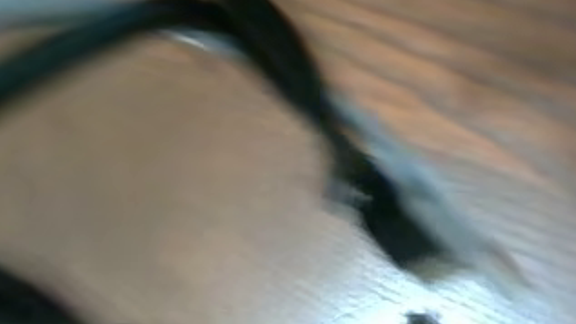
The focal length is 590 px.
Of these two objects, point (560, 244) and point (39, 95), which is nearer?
point (560, 244)

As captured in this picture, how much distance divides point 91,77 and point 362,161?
19.2cm

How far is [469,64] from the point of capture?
236 mm

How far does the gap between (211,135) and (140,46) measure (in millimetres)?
75

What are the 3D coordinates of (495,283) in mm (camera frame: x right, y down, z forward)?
(80, 47, 231)

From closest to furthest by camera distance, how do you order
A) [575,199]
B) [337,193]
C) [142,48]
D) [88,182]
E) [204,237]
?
[575,199], [337,193], [204,237], [142,48], [88,182]

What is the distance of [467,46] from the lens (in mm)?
237

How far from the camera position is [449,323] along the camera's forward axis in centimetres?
24.0

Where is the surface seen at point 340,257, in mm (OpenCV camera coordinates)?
(23, 43, 267)

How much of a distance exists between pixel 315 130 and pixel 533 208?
0.099 m

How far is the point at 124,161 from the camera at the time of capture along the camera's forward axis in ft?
1.130

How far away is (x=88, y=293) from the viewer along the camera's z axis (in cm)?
36.2

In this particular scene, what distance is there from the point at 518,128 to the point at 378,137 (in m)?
0.057

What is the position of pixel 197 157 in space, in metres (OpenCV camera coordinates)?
(-0.049, -0.002, 0.313)

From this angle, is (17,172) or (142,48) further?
(17,172)

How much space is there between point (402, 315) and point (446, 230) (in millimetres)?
42

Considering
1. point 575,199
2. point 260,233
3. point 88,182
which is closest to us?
point 575,199

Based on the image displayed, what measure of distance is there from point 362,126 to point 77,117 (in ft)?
0.650

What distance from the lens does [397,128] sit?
9.95 inches

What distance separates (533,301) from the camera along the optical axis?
223mm

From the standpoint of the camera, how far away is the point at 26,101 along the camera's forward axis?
1.312 ft

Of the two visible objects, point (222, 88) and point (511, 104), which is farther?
point (222, 88)

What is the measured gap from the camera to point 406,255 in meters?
0.250
